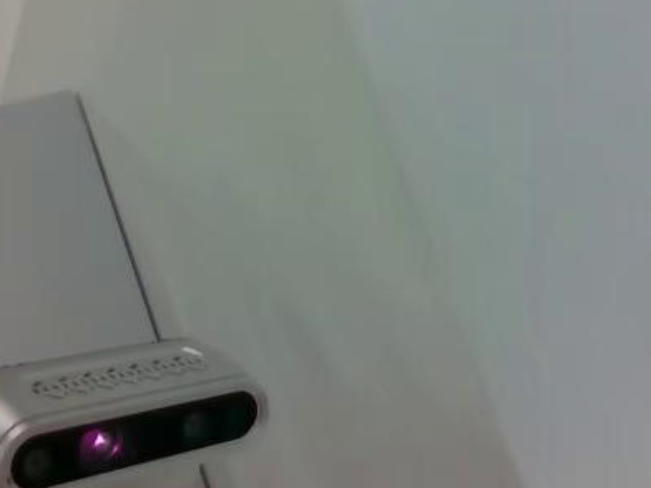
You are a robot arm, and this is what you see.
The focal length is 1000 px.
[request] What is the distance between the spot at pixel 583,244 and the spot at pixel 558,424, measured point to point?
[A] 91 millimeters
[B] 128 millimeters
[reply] B
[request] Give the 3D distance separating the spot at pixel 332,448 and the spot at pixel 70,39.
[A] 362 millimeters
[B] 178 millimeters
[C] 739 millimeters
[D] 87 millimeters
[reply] C
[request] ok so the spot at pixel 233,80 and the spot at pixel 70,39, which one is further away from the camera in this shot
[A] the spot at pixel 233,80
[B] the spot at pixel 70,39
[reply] B
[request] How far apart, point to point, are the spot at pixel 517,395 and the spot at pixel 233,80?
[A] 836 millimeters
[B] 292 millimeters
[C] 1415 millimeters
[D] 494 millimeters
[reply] D
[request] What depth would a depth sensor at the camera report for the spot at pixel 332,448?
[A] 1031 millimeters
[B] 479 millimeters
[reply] A
